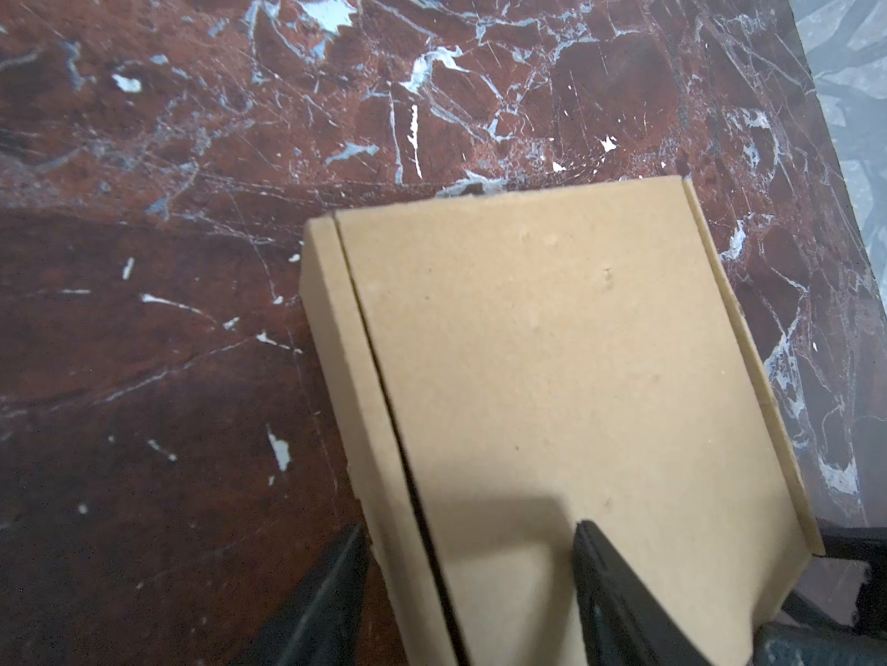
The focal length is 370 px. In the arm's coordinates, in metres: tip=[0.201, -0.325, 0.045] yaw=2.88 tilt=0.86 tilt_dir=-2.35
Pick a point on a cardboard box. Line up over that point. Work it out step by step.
Cardboard box: at (543, 368)
Going straight down, the gripper lands at: (469, 542)
Gap right in the image ≈ 0.018 m
Gap up in the image ≈ 0.042 m
Image right, in the arm's axes = (cos(yaw), sin(yaw)) = (cos(2.88), sin(2.88)) = (-0.966, 0.259)
Image up, in the arm's axes = (-sin(yaw), cos(yaw)) = (-0.259, -0.966)
Move = gap right * image right + gap up * image up = 0.018 * (-0.966, 0.259) + 0.042 * (-0.259, -0.966) = (-0.028, -0.036) m
Target = tip + move = (0.201, -0.325) + (-0.028, -0.036) = (0.173, -0.361) m
Distance to move = sqrt((-0.028)^2 + (-0.036)^2) = 0.046 m
Lined up before moving (within 0.02 m)? 0.046 >= 0.02, so no
